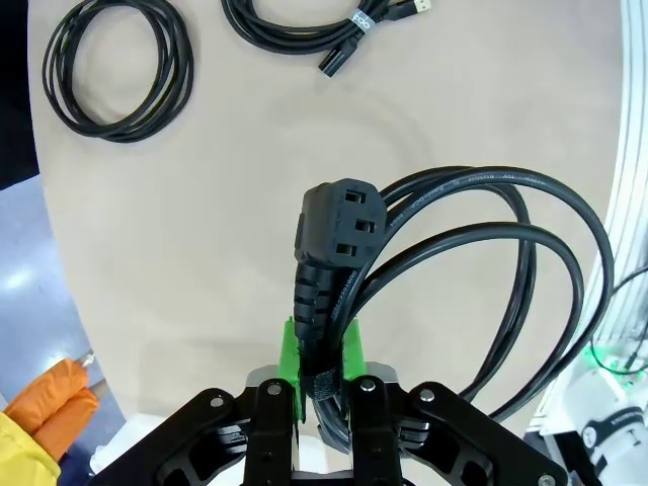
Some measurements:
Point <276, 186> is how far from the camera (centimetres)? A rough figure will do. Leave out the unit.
31
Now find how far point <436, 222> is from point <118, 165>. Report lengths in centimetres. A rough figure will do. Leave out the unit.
30
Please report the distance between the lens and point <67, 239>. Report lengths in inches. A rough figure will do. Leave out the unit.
14
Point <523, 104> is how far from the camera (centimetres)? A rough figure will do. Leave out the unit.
25
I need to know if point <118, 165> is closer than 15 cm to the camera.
No.
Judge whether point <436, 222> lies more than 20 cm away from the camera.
Yes.
